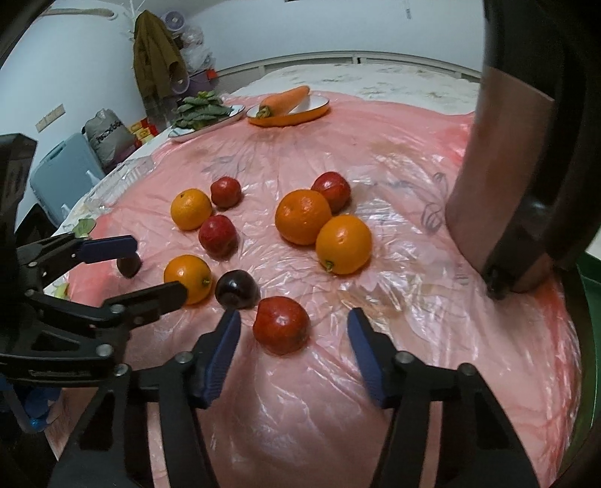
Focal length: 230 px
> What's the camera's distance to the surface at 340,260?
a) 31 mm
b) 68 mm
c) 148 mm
c) 148 mm
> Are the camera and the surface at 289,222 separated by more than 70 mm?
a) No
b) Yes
b) Yes
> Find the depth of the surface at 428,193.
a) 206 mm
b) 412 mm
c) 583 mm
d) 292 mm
a) 206 mm
